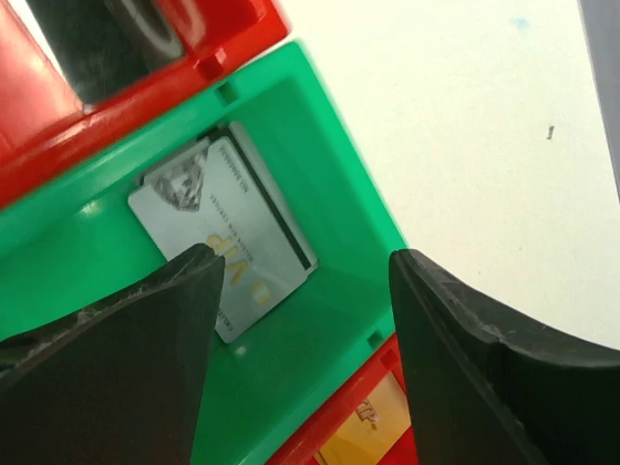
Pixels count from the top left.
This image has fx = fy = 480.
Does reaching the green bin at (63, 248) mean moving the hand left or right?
Left.
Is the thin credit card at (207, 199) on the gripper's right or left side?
Left.
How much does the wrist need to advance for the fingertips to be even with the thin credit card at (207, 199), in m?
0.061 m.
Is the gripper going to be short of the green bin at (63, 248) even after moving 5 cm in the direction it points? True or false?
False.
